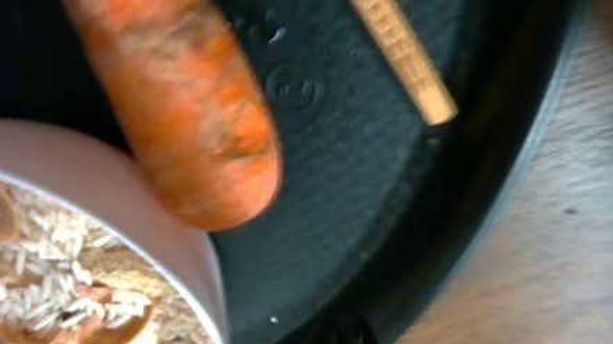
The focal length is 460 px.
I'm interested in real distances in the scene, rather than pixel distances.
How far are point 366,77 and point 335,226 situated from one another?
0.047m

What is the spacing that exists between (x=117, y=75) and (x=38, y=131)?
0.093ft

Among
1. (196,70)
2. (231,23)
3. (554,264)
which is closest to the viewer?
(196,70)

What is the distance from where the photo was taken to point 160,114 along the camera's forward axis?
0.314 feet

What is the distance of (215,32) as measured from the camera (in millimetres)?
98

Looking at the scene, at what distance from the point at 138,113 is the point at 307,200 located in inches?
2.22

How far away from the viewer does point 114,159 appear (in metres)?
0.111

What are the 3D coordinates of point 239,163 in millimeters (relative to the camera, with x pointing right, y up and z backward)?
(-14, 2, -100)

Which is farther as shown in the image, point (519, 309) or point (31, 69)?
point (519, 309)

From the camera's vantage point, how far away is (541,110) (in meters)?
0.106

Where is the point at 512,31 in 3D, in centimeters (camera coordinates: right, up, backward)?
(5.1, 3.5, -10.9)

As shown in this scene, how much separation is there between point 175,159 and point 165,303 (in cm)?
4.8

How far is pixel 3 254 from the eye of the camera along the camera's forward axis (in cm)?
11.5

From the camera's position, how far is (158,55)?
0.303 feet

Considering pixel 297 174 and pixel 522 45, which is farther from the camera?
pixel 297 174

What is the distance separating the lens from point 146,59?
0.304 ft

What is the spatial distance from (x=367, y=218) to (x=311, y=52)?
53 mm

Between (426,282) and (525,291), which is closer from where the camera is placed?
(426,282)

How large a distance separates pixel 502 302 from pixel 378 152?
0.080 m

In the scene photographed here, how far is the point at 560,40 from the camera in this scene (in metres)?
0.101

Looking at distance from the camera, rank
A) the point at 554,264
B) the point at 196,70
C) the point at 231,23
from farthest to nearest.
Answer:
the point at 554,264 → the point at 231,23 → the point at 196,70

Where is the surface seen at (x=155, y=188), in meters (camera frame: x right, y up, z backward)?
(-0.033, -0.004, -0.105)

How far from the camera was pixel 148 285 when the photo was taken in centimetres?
11.9
